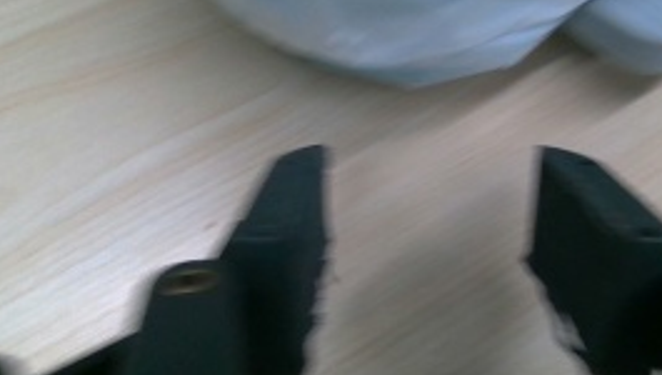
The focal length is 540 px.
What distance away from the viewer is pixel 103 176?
0.145m

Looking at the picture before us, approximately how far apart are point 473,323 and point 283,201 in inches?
2.23

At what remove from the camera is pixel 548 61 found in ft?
0.469

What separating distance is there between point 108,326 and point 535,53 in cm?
12.6

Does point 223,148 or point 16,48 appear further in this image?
point 16,48

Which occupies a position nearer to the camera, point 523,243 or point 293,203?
point 293,203

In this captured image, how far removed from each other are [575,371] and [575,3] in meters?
0.076

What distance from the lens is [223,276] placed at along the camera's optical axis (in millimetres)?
71

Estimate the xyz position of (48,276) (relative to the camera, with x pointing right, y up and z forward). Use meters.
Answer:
(-0.065, -0.021, 0.134)

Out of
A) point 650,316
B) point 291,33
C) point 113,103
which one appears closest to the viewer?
point 650,316

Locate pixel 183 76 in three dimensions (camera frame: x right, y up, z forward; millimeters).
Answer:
(-41, 32, 157)

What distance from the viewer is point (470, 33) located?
0.339 ft

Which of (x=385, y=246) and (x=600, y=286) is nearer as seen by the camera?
(x=600, y=286)

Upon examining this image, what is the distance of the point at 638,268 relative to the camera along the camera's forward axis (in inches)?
2.64

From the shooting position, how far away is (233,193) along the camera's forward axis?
0.138 meters

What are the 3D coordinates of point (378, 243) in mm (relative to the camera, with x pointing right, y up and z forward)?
(11, -13, 126)

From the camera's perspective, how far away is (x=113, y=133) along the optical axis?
151 millimetres

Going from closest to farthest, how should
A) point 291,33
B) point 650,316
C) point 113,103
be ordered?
point 650,316
point 291,33
point 113,103

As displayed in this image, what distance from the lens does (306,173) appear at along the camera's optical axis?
91mm

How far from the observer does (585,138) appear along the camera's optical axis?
0.431ft

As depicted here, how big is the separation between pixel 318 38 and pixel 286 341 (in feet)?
0.187

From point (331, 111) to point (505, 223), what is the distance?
54mm

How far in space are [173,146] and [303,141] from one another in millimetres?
34
